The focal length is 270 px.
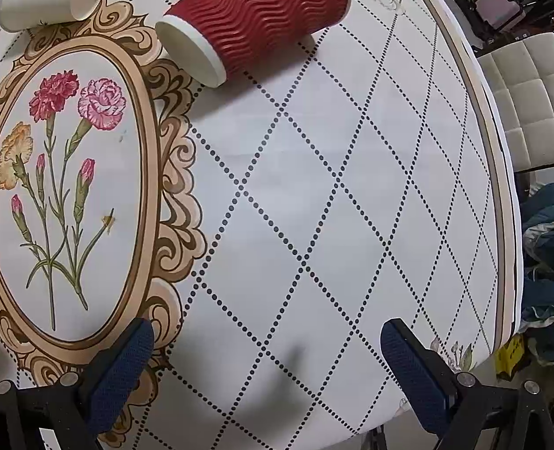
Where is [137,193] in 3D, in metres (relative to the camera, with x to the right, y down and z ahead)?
(-0.089, -0.021, 0.158)

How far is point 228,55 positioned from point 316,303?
0.545ft

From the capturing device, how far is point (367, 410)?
0.19 meters

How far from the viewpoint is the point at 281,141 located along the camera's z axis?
0.596 feet

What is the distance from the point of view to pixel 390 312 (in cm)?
19.6

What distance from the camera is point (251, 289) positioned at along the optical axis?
0.17m

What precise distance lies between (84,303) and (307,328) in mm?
155

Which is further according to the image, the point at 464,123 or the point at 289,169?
the point at 464,123

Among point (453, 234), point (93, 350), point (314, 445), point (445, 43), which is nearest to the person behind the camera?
point (93, 350)

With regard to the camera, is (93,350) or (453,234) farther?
(453,234)

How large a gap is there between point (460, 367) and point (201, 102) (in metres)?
0.35

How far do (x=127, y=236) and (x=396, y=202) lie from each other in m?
0.20

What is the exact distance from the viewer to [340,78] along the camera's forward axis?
19.7 centimetres

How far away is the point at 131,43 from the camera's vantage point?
6.25 inches

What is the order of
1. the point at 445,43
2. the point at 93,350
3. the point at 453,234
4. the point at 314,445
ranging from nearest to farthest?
the point at 93,350
the point at 314,445
the point at 453,234
the point at 445,43

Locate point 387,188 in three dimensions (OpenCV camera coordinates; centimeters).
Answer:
(8.6, -2.9, 20.0)

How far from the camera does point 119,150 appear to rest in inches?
6.12

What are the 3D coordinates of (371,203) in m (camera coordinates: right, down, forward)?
(0.071, -0.017, 0.196)

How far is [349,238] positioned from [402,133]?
10.7 centimetres

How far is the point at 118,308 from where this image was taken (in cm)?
15.0

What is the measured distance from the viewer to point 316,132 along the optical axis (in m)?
0.19

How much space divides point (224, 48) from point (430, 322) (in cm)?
26.1
